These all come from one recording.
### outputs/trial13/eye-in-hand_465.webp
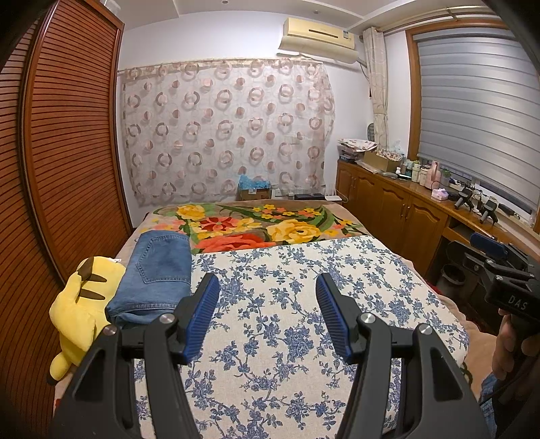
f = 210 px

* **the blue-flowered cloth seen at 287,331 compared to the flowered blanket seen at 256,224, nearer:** The blue-flowered cloth.
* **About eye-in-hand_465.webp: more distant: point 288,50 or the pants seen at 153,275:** Point 288,50.
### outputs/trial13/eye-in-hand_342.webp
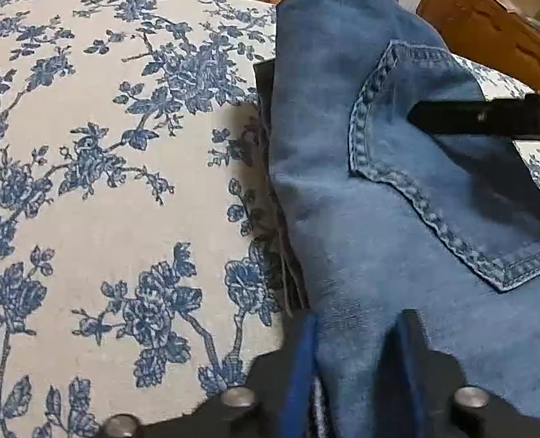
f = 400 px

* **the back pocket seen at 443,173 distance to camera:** 6 inches.
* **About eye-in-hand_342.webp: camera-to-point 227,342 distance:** 5 inches.
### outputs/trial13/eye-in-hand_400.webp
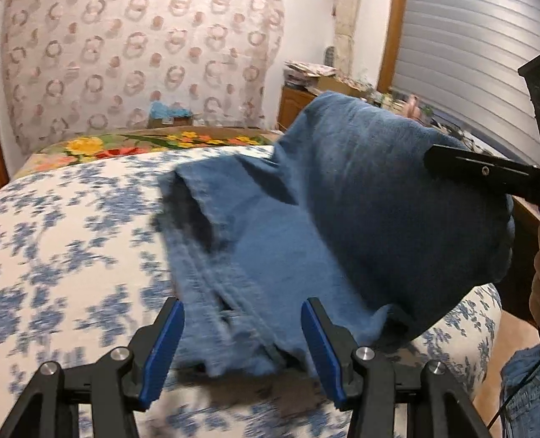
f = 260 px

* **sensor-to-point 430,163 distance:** 5 inches.
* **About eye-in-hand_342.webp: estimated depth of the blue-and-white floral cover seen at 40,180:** 6 inches.
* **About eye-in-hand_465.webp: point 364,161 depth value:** 72 inches.
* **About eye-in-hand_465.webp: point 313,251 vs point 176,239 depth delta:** 3 inches.
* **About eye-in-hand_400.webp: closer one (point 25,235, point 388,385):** Point 388,385.
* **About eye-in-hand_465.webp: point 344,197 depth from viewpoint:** 89 inches.
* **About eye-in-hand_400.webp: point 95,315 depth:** 6 inches.
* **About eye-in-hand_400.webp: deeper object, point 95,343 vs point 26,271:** Point 26,271.
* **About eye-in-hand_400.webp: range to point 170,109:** 70 inches.
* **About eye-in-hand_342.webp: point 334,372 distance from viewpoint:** 4 inches.
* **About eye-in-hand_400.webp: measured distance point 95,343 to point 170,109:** 79 inches.
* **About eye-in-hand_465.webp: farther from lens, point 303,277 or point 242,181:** Point 242,181.
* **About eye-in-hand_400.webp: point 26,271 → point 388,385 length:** 11 inches.
